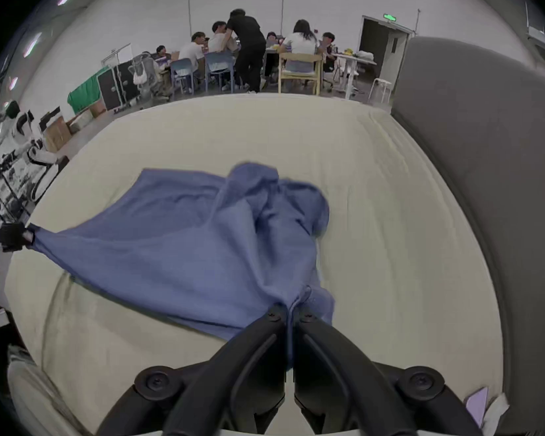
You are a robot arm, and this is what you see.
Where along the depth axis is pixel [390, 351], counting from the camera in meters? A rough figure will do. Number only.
0.19
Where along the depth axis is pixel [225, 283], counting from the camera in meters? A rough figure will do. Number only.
0.25
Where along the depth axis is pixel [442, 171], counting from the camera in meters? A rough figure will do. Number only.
0.46
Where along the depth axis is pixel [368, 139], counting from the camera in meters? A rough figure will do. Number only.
0.56
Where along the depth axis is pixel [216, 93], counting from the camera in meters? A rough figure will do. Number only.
2.79
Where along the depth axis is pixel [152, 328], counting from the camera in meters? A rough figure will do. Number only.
0.22
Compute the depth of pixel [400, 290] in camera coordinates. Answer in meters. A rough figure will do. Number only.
0.25
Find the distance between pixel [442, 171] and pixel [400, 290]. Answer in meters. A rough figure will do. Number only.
0.51
